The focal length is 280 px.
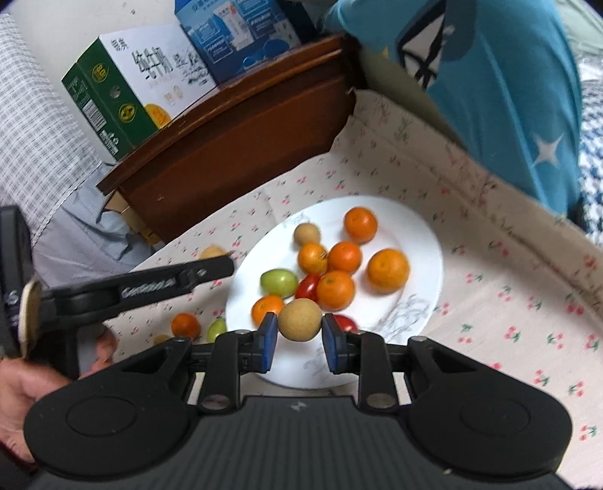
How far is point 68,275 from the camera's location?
0.570 m

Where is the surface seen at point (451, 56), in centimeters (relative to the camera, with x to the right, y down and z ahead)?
(9.8, -12.6, 12.7)

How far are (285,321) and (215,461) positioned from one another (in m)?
0.107

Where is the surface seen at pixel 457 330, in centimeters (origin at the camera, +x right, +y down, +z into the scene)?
(11.3, 5.5, 17.1)

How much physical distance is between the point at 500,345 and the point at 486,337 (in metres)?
0.012

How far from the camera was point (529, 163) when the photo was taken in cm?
11.7

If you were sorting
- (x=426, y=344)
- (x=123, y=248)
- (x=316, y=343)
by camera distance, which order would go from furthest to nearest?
(x=123, y=248) > (x=316, y=343) > (x=426, y=344)

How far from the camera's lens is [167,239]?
525 mm

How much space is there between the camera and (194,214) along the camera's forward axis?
1.611 ft

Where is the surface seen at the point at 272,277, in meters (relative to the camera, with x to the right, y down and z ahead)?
(-0.023, 0.022, 0.253)

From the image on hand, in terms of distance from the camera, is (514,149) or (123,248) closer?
(514,149)

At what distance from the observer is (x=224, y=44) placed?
1.572 ft

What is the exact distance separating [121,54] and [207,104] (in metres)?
0.180

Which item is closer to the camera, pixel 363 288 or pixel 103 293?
pixel 103 293

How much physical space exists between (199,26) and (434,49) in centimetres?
57.7

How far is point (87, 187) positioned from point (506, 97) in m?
0.822

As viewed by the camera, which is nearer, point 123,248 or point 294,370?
point 294,370

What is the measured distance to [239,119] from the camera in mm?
381

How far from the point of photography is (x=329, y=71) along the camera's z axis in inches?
13.38

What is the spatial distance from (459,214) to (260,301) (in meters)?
0.193

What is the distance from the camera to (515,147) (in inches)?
4.69

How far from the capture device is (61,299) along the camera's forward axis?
0.344 feet

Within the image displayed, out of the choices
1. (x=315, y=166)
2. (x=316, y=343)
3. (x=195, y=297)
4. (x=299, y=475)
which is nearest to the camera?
(x=299, y=475)
